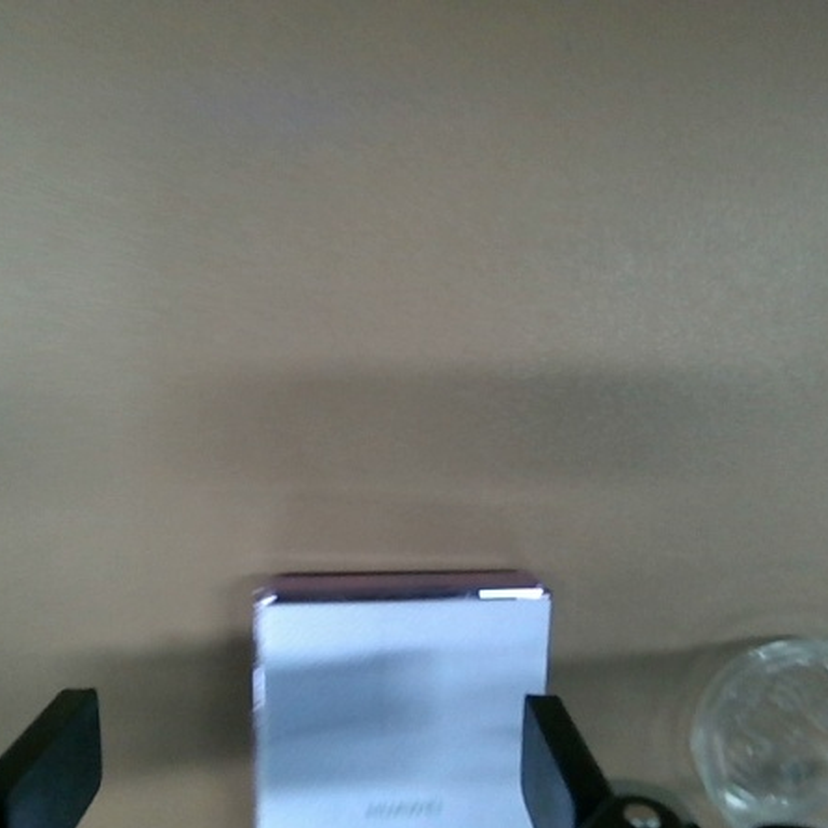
To line up with the phone seen at column 391, row 678, the gripper must shift right.
The gripper's remaining advance to be level with the phone seen at column 391, row 678 is 19 mm.
